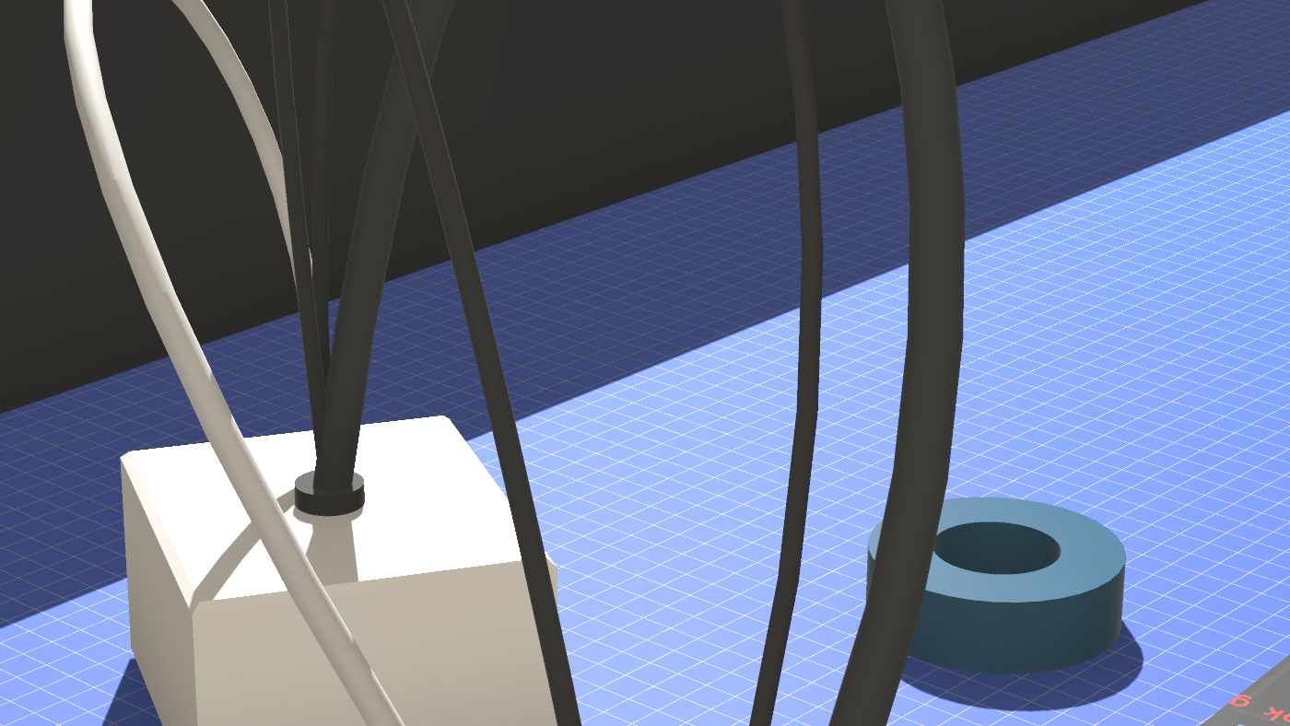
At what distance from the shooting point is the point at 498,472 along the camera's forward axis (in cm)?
87.9

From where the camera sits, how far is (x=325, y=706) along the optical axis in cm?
68.8

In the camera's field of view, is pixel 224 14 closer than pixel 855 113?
Yes

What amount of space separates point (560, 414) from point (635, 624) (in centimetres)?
14.2

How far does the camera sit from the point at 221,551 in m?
0.697

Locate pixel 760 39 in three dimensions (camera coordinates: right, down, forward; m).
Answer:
(0.043, -0.121, 1.185)

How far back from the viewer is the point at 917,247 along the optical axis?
1.616 feet

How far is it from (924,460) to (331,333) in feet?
1.673

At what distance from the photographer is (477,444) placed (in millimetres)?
898

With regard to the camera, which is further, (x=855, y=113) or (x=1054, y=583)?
(x=855, y=113)

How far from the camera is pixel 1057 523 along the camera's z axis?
80.1cm

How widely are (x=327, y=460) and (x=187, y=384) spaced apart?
0.209 m

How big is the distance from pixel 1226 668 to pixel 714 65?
45.5cm

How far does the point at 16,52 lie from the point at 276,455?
0.227 m

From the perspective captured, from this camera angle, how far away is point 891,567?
0.494 meters

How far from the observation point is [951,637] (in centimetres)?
76.4

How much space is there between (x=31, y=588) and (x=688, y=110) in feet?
1.388

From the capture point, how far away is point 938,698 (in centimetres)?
75.2

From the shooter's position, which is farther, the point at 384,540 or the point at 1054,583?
the point at 1054,583

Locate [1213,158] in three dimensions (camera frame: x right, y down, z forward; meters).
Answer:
(0.209, -0.075, 1.160)

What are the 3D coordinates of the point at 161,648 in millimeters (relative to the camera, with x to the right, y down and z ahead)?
(-110, 65, 720)

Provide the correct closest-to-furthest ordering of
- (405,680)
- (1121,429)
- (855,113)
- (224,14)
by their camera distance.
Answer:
(405,680) < (1121,429) < (224,14) < (855,113)

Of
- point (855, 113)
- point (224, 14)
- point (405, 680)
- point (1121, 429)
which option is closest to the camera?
point (405, 680)
